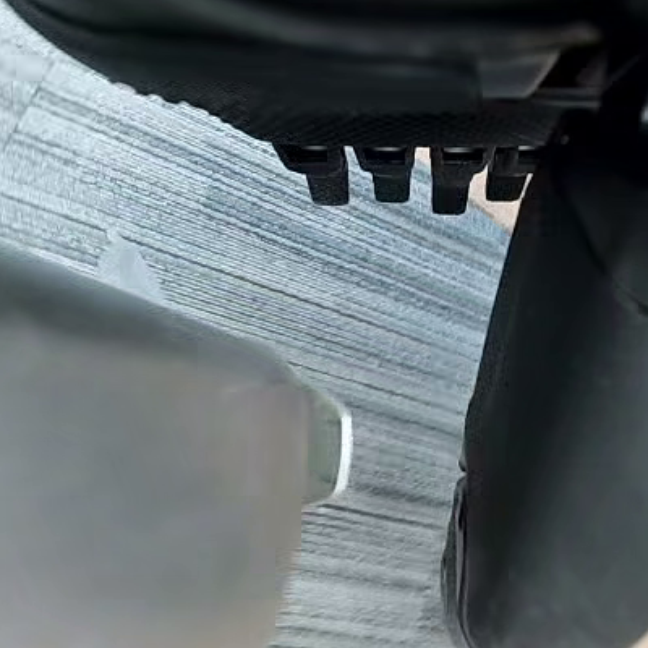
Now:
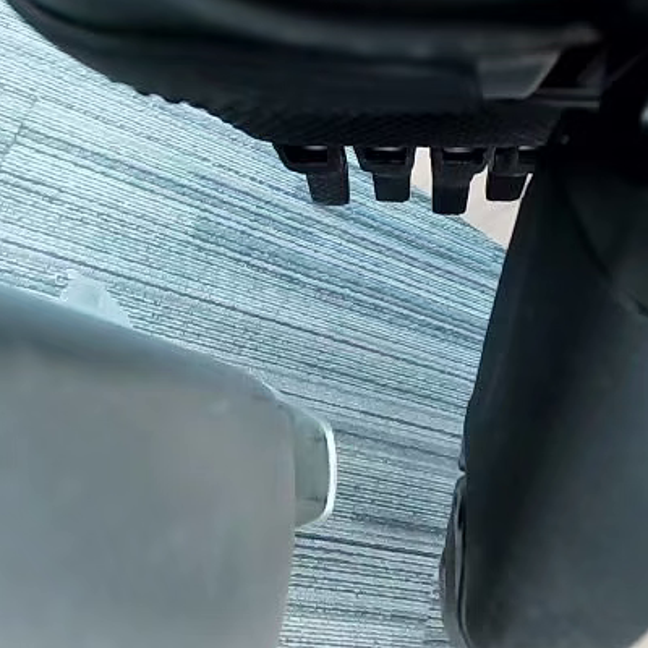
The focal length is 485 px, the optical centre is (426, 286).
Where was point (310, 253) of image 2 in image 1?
[319, 227]
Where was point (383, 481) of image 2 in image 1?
[385, 454]
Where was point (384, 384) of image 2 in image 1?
[389, 359]
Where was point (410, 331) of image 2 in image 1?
[416, 309]
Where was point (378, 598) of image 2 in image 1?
[378, 567]
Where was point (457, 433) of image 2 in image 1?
[460, 410]
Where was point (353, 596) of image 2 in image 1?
[355, 564]
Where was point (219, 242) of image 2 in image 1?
[230, 212]
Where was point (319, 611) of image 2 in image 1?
[322, 576]
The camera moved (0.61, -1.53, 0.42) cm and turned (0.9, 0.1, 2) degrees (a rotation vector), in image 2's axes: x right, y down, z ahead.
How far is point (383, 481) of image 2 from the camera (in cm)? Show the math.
Match in image 1: (385, 454)
Lens distortion: small
With the camera's turn undone = (385, 454) rotated by (-0.9, -0.1, -2) degrees = (390, 464)
Disparity in y = 464 - 481 = -17 px
Pixels from centre = 464 - 286 = 178 px
Depth = (focal length · move down - pixels from centre · move ahead) / disparity = (485 · (-1.53) - 178 · 0.42) / (-17) = (-742.05 - 74.76) / (-17) = -816.81 / (-17) = 48.0 cm
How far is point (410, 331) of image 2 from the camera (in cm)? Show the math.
Match in image 1: (416, 309)
Lens distortion: small
With the camera's turn undone = (416, 309) rotated by (-0.9, -0.1, -2) degrees = (416, 317)
Disparity in y = 317 - 331 = -14 px
Pixels from centre = 317 - 286 = 31 px
Depth = (focal length · move down - pixels from centre · move ahead) / disparity = (485 · (-1.53) - 31 · 0.42) / (-14) = (-742.05 - 13.02) / (-14) = -755.07 / (-14) = 53.9 cm
